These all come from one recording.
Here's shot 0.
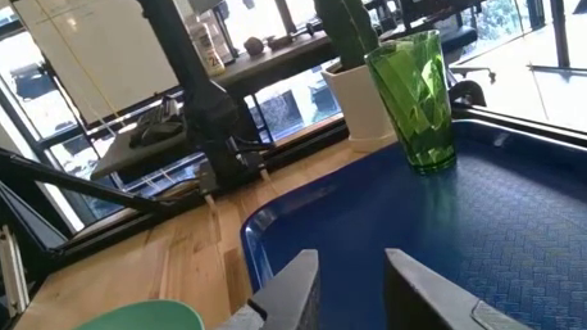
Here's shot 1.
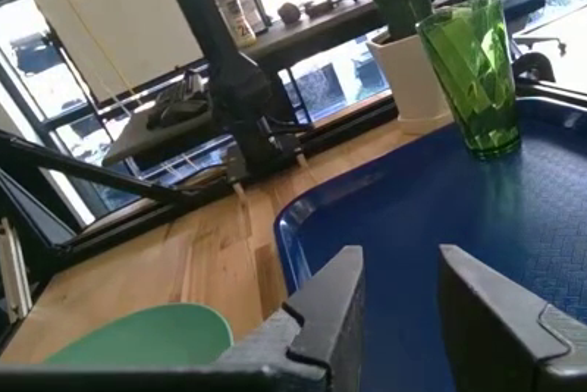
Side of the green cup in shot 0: right.
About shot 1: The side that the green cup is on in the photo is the right.
